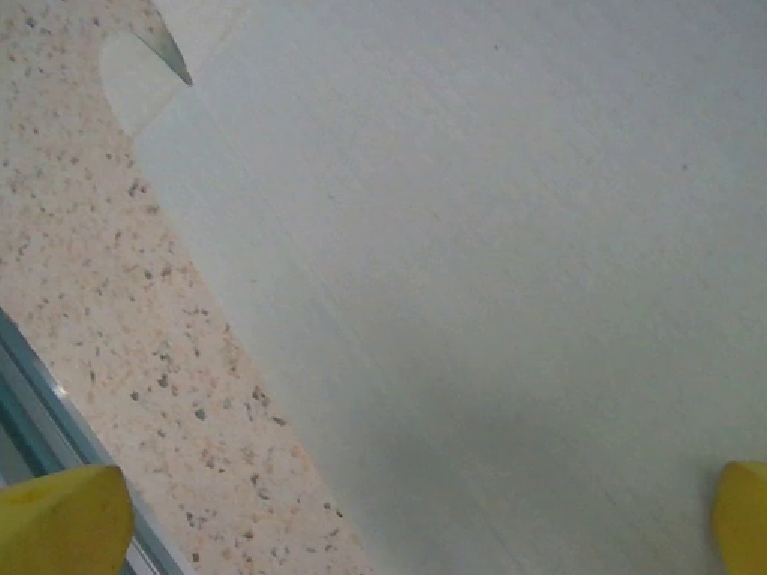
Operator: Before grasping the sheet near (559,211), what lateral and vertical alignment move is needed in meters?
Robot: Right 0.028 m, up 0.033 m
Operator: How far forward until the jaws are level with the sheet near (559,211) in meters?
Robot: 0.041 m
